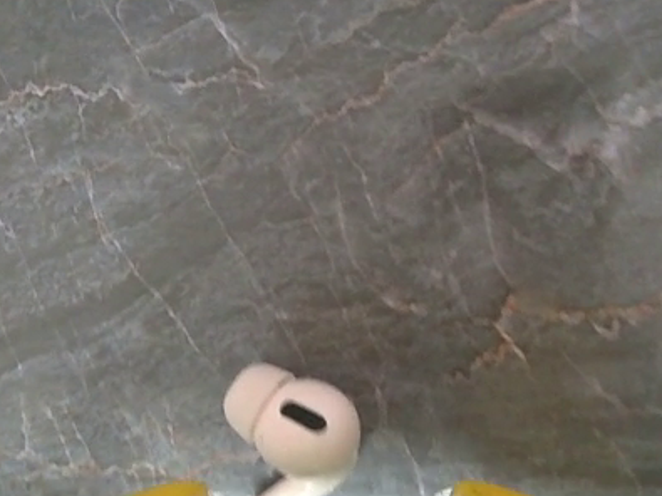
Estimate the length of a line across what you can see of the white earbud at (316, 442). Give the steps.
True size ≈ 1.6 cm
Edge pixels: (256, 451), (361, 436)
Size in the image = √((361 - 256)² + (451 - 436)²) = 106 px
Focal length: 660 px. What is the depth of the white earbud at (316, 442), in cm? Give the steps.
Depth = focal length · true size / size in the image = 660 · 1.6 / 106 = 10.0 cm
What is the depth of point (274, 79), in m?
0.103
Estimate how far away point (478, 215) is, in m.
0.098
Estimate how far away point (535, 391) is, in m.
0.101
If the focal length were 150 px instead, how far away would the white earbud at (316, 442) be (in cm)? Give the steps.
Depth = focal length · true size / size in the image = 150 · 1.6 / 106 = 2.3 cm
